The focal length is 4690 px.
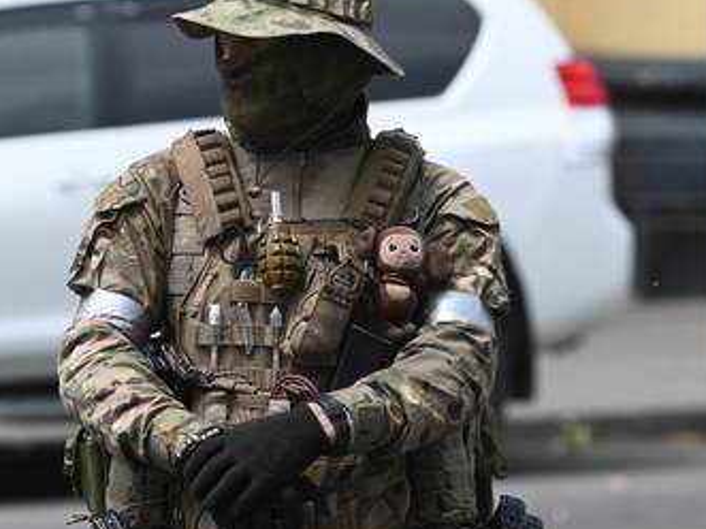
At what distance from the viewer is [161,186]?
20.3 feet

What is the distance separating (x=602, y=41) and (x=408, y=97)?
13307 mm

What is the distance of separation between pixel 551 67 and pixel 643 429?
12.3 feet

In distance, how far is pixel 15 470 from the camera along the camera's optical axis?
19373mm

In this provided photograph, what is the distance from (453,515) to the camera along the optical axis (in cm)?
620

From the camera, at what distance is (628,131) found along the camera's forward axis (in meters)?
29.7

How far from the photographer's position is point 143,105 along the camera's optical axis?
1682cm

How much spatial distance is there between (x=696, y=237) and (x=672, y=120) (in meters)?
0.77

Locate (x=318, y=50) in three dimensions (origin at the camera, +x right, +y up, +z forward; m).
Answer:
(-0.04, 0.28, 6.06)

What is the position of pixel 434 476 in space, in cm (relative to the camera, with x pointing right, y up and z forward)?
(11, -28, 618)

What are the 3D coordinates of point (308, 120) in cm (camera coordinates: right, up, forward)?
(-6, 19, 614)

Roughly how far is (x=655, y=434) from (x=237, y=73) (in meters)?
15.1

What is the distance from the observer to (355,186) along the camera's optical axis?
6138 millimetres

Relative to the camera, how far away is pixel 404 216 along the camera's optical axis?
6.17m

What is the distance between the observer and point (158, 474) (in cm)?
607

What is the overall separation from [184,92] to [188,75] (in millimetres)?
63

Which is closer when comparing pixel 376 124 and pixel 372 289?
pixel 372 289

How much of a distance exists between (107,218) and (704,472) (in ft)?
41.4

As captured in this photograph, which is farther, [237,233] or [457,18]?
[457,18]

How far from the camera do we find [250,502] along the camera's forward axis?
5459 mm

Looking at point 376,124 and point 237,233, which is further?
point 376,124
